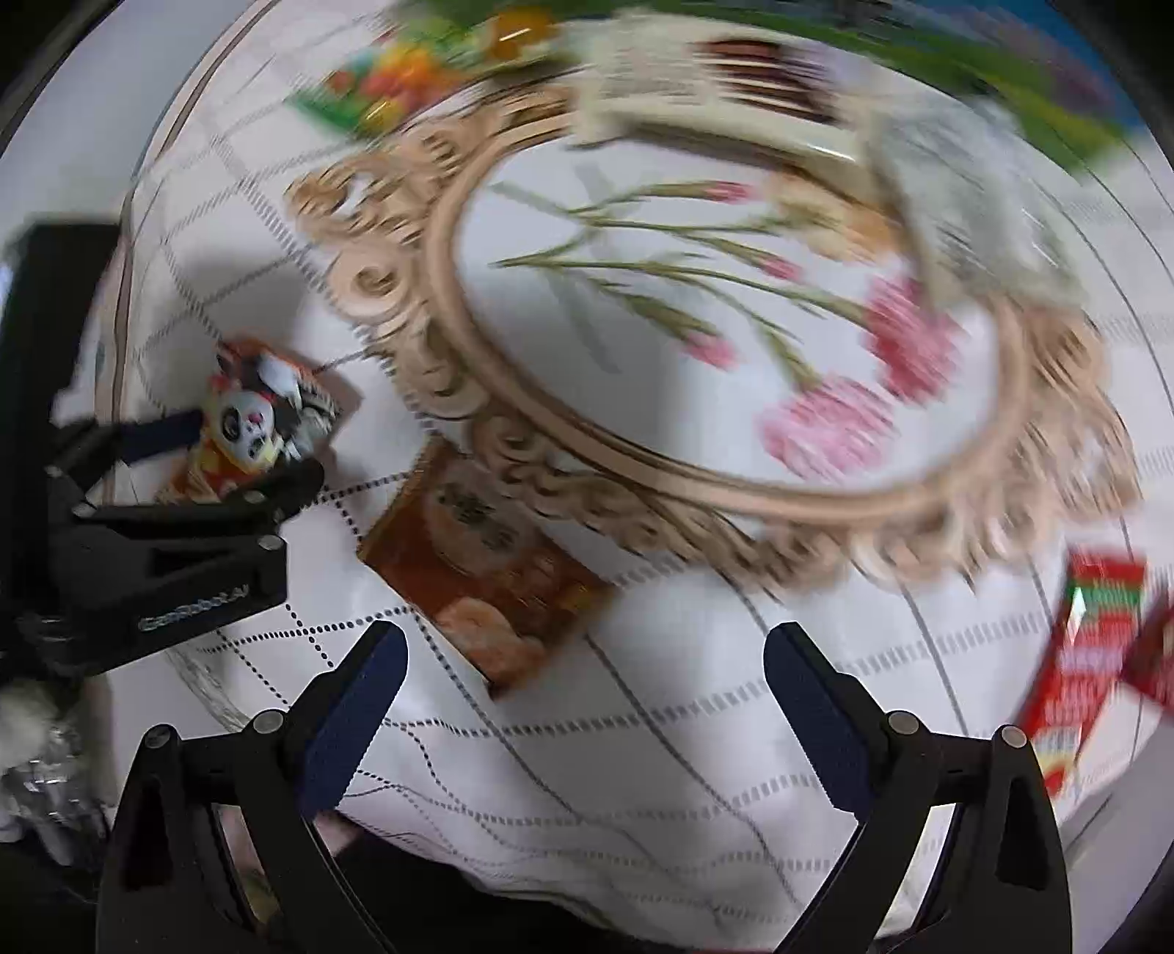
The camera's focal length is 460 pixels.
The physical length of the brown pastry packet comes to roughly 7 cm.
